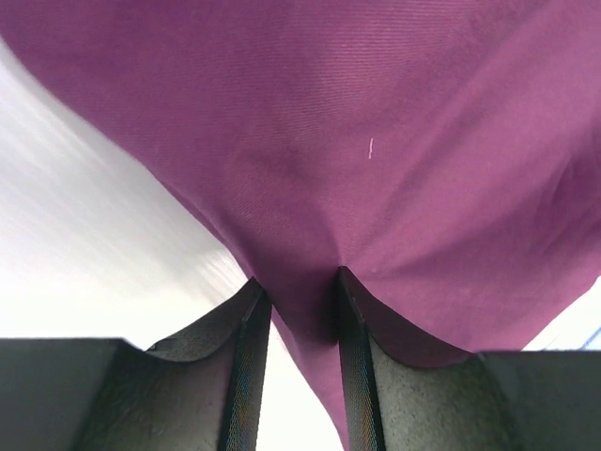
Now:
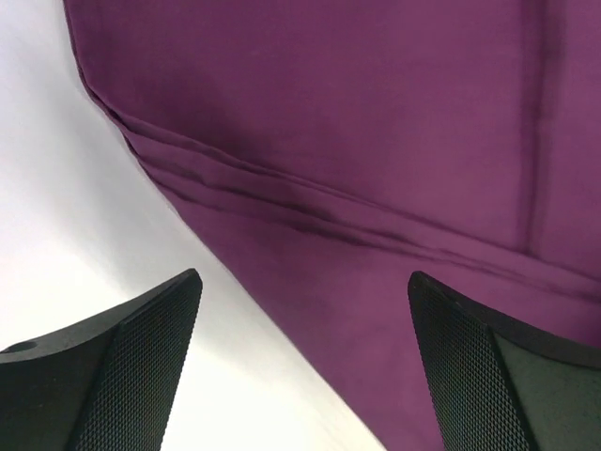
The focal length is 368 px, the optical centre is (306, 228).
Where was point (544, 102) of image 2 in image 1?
out of view
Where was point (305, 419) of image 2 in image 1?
[151, 263]
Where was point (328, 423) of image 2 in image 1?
[188, 271]
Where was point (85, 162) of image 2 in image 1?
out of view
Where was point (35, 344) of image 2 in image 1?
on the gripper
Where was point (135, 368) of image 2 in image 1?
on the gripper
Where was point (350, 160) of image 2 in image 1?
out of view
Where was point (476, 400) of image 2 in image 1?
on the gripper
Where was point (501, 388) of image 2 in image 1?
on the gripper
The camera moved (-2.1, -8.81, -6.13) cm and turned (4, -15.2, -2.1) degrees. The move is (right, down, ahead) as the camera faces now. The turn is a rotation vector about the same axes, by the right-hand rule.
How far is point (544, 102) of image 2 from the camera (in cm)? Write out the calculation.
Match in image 1: out of view, so can't triangulate
Estimated depth ≈ 17.4 cm
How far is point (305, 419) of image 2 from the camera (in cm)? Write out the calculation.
Match in image 1: (151, 263)
Lens distortion: small
Corrected for the turn = (151, 263) rotated by (-4, 15.2, 2.1) degrees = (254, 282)
Disparity in y = 282 - 419 = -137 px
Pixels from centre = 282 - 228 = 54 px
Depth = (focal length · move down - pixels from centre · move ahead) / disparity = (368 · (-8.81) - 54 · (-6.13)) / (-137) = (-3242.08 - (-331.02)) / (-137) = -2911.06 / (-137) = 21.2 cm
